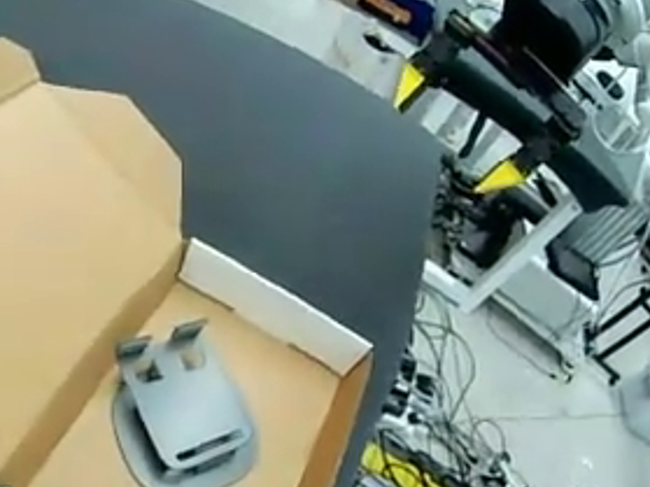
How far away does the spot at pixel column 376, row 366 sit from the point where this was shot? 362 millimetres, roughly.
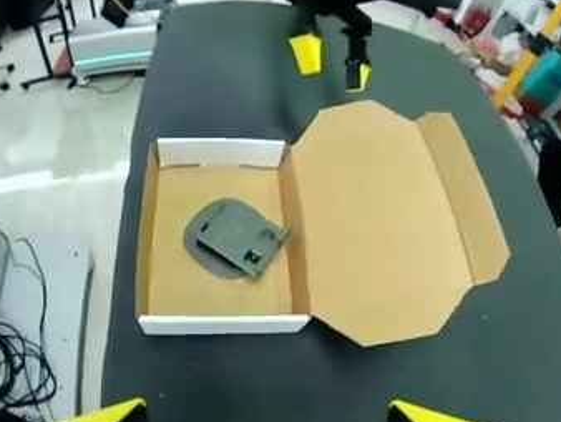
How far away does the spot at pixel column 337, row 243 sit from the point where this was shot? 318 millimetres, roughly.
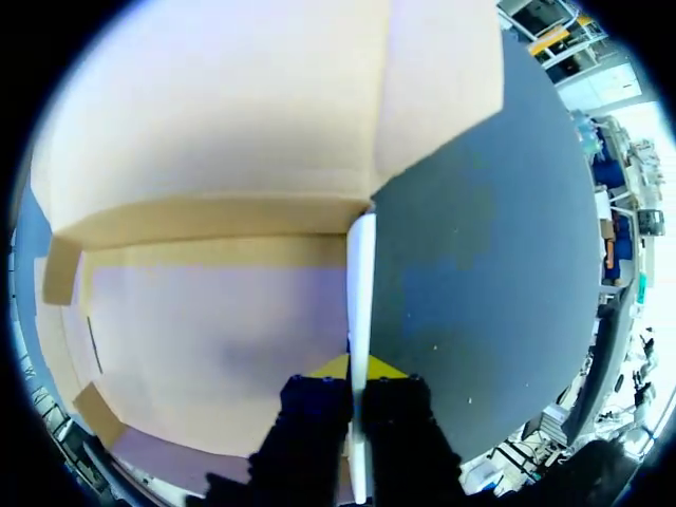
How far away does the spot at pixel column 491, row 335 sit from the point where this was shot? 123 millimetres, roughly.
